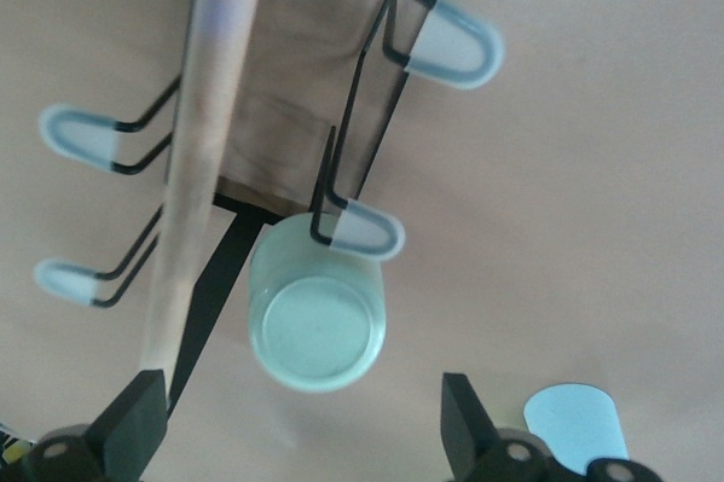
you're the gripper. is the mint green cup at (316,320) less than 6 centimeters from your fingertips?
yep
